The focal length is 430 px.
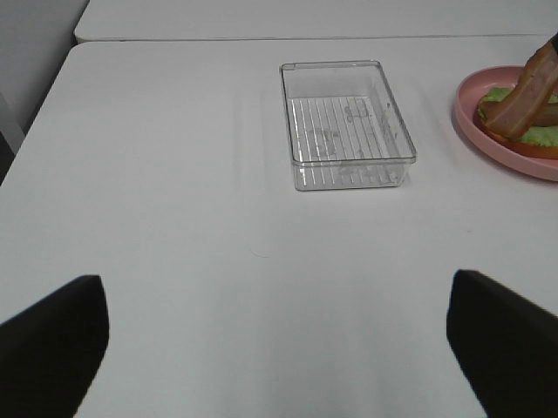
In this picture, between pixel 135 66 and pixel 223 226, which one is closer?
pixel 223 226

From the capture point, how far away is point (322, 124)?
22.10 inches

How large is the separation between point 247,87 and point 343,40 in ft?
0.655

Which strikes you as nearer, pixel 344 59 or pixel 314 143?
pixel 314 143

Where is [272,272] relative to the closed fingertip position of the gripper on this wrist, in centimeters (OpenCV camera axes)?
(-0.5, 4.7, 28.9)

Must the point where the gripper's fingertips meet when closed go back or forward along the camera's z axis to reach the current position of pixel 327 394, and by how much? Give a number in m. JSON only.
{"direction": "forward", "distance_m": 0.214}

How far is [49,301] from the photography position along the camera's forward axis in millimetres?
99

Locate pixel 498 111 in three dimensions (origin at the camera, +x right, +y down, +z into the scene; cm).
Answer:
(26.5, -9.5, 52.1)

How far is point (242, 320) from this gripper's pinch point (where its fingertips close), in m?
0.270

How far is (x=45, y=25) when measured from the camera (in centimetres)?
63.8

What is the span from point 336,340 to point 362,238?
11.4 centimetres

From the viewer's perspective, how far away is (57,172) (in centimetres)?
49.4

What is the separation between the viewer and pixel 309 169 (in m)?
0.462

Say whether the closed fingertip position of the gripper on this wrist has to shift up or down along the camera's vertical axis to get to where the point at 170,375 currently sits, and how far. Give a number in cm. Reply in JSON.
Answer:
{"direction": "down", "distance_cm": 11.6}

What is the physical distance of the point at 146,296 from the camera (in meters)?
0.391

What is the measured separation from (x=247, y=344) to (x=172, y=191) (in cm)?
19.5

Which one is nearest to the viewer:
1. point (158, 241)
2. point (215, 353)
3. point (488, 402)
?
point (488, 402)

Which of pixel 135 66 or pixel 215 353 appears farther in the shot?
pixel 135 66

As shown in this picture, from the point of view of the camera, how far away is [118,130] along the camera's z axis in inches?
21.45

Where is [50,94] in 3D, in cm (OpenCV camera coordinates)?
(-31.0, -13.0, 59.2)

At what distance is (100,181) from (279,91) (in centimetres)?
26.8

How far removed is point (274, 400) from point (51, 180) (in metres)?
0.339

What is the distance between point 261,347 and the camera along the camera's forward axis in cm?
35.9

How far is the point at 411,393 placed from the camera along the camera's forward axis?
1.105ft

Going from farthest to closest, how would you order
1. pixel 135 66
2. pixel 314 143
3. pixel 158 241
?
pixel 135 66, pixel 314 143, pixel 158 241

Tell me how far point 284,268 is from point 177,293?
10.2 centimetres

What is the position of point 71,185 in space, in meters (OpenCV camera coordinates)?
(-0.229, -0.005, 0.481)
